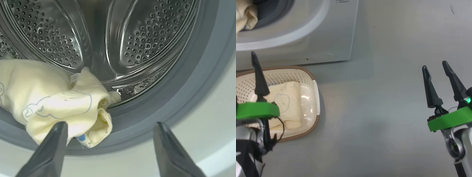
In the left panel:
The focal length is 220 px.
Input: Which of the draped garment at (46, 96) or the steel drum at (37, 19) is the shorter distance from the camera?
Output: the draped garment
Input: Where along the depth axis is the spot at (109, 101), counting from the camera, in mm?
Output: 258 mm
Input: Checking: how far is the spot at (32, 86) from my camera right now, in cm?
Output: 24.5 cm
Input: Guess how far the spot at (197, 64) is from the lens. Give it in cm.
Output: 20.7 cm
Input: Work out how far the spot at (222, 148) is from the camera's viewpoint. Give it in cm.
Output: 25.1 cm
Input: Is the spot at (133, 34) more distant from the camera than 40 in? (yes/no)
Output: no
